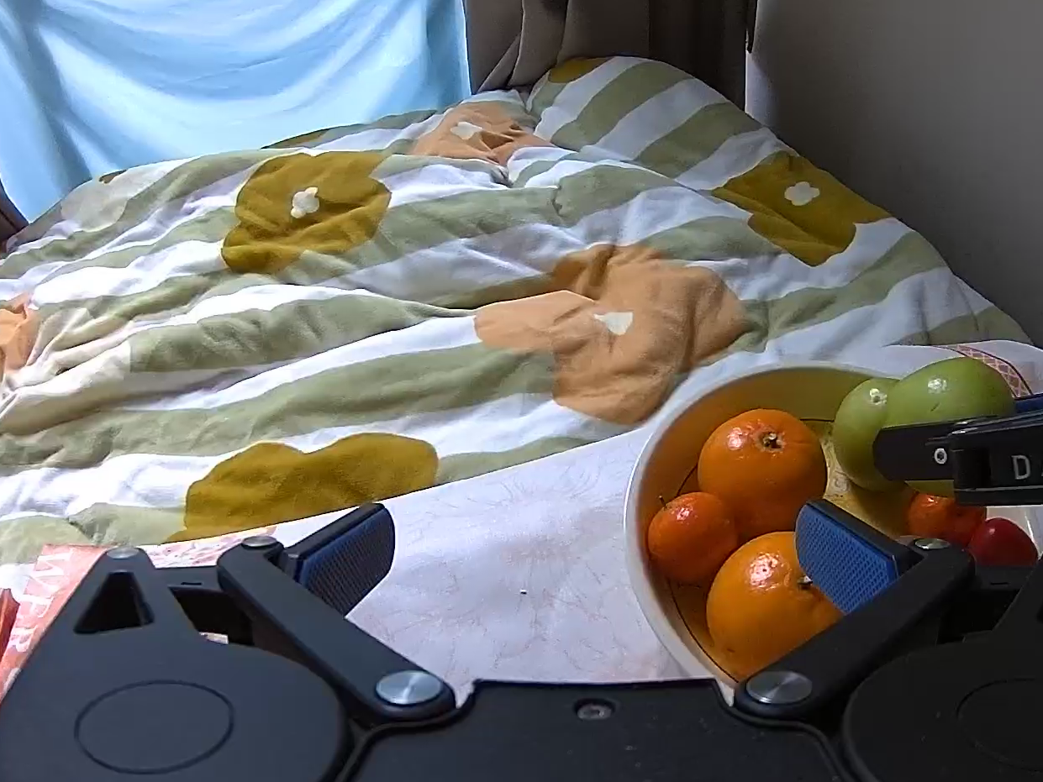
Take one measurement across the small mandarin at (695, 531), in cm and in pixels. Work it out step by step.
Actual size ≈ 3.9 cm
Opposite edges: (661, 574), (721, 500)
Size in pixels = √((721 - 661)² + (574 - 500)²) = 95 px
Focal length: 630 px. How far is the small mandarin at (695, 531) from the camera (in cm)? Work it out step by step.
Depth = focal length × actual size / size in pixels = 630 × 3.9 / 95 = 25.9 cm
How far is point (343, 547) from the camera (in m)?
0.12
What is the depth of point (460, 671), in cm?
23.6
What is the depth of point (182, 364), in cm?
60.8
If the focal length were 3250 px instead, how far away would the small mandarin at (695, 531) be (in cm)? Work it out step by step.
Depth = focal length × actual size / size in pixels = 3250 × 3.9 / 95 = 133.4 cm
